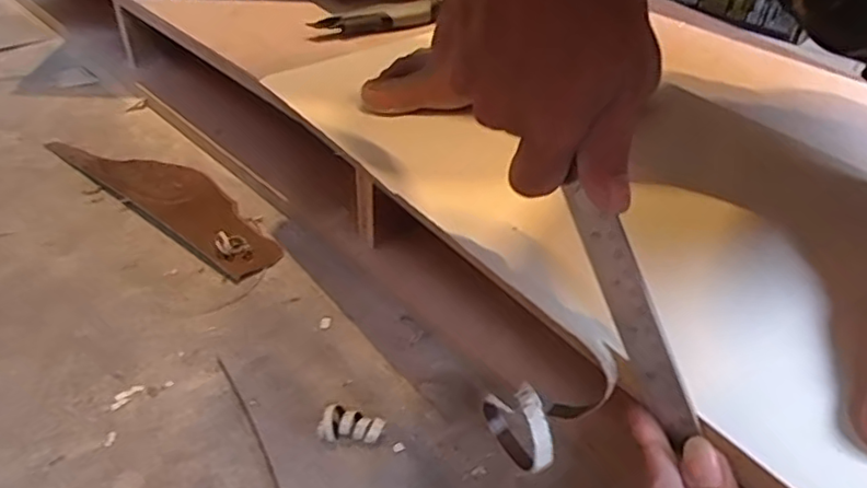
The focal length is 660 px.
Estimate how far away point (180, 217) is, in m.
0.66
